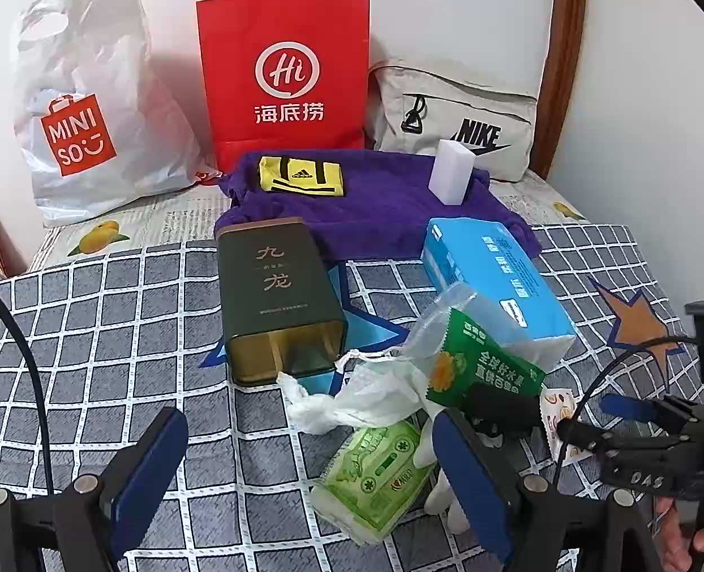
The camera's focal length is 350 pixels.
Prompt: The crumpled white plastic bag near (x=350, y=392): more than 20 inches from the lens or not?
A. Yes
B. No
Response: B.

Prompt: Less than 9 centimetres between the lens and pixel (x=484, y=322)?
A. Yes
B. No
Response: B.

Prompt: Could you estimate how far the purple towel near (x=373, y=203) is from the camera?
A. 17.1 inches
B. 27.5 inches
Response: A.

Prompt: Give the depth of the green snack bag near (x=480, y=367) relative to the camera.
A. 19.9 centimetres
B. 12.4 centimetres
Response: A.

